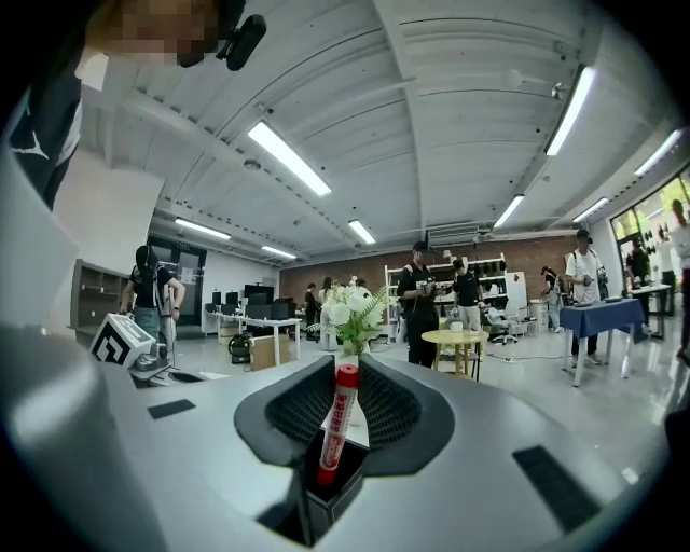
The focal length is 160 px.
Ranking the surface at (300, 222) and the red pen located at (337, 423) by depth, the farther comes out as the surface at (300, 222).
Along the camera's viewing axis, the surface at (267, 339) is 7.7 feet out.
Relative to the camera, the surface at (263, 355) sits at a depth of 7.3 feet.
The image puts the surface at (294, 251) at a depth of 16.5 feet.
